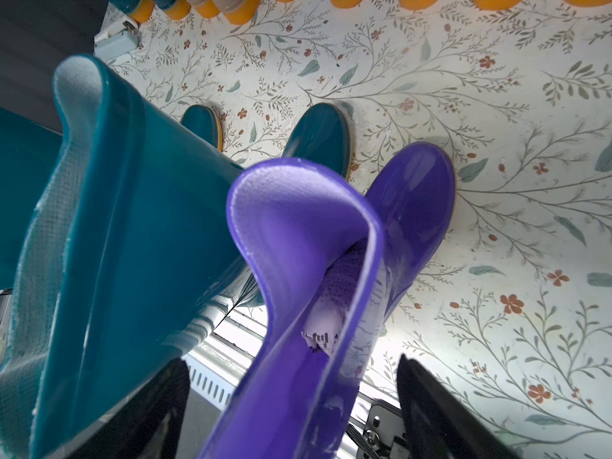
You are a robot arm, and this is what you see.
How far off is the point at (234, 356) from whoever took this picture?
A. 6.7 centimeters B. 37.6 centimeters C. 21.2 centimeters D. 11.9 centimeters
B

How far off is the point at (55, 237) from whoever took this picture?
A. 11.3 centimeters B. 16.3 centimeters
A

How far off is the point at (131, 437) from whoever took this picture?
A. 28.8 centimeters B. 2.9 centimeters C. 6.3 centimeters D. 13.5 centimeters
C

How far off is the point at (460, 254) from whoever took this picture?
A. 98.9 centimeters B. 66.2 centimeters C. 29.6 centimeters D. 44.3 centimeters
C

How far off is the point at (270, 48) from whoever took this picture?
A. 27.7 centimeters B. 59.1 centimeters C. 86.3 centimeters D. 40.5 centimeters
D

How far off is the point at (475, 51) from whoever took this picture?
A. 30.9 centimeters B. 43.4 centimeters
A

